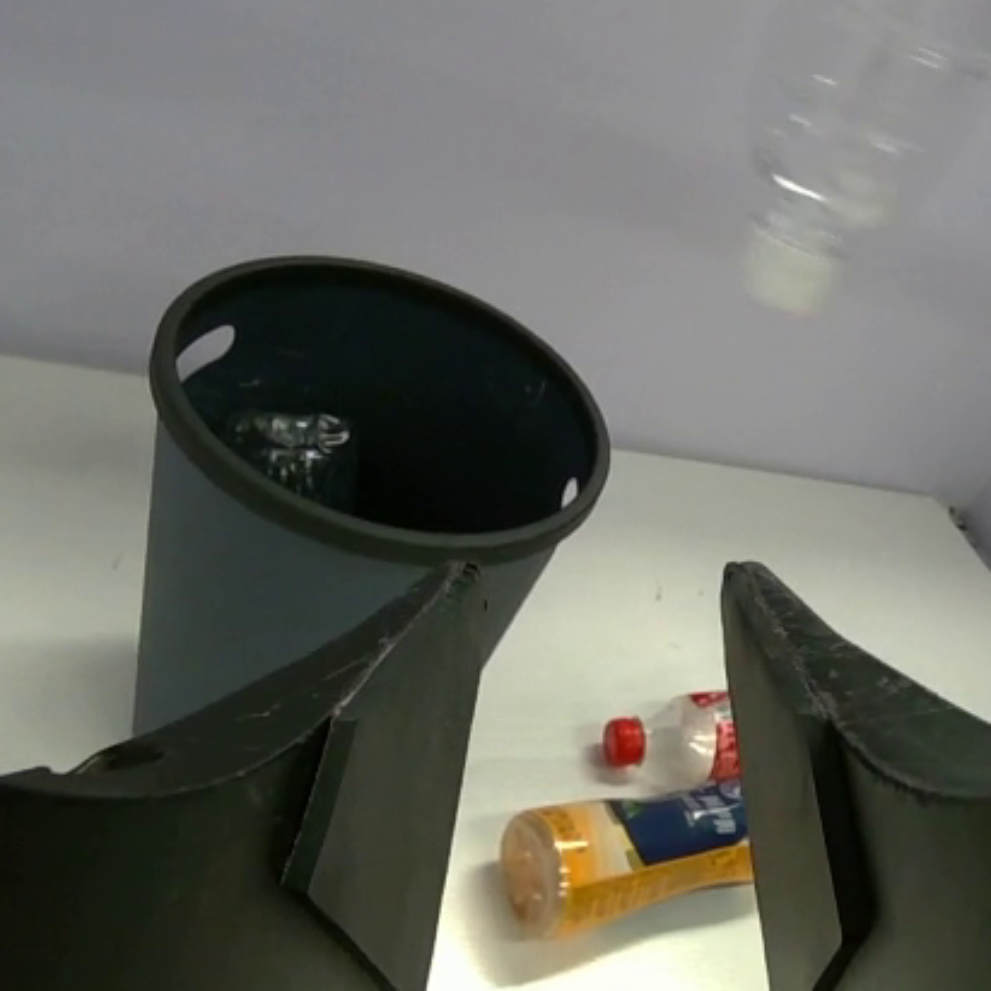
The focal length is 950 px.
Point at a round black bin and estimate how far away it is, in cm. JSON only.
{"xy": [476, 430], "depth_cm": 48.5}
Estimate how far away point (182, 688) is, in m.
0.397
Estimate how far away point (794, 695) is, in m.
0.090
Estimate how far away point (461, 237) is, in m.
0.734
